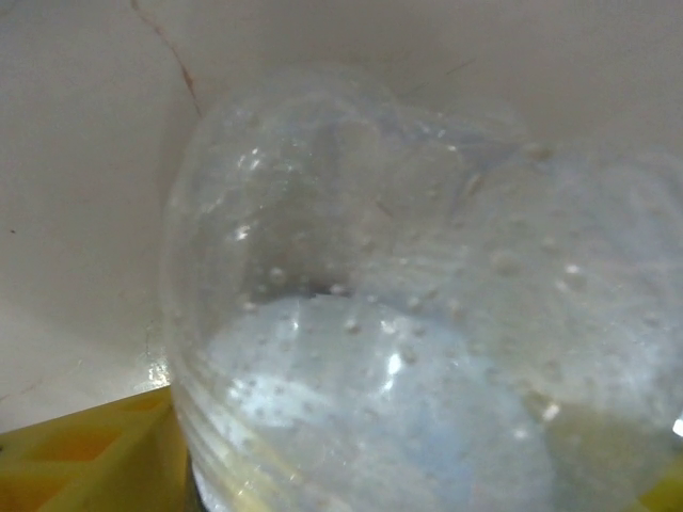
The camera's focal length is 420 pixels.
How far is the surface at (x=429, y=85) to the surface at (x=153, y=301)? Round it. -> It comes to 7 centimeters.
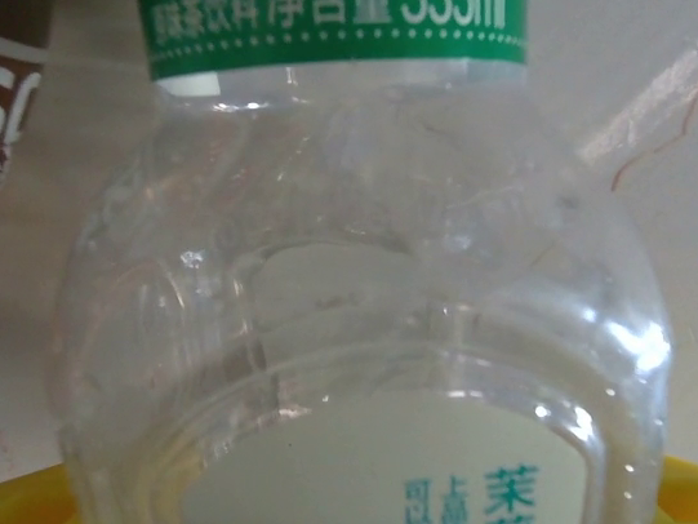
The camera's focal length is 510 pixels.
How far is the surface at (x=341, y=483) to the surface at (x=579, y=167)? Round it. -> It comes to 6 centimeters.
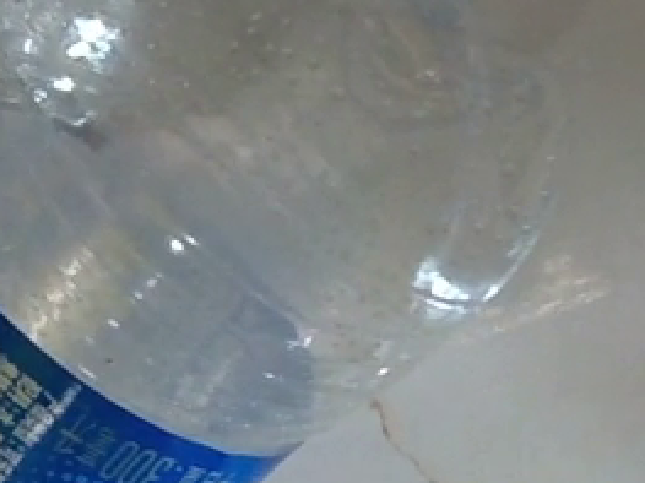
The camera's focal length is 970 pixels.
How far is the surface at (x=89, y=273) to the surface at (x=77, y=400)? Round it. -> It comes to 1 centimeter.
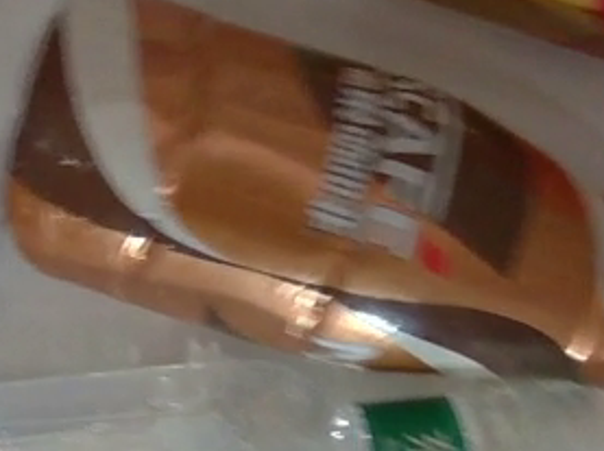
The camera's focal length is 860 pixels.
How far is the surface at (x=574, y=208) to the surface at (x=341, y=282)? Round it. -> It comes to 4 centimeters.
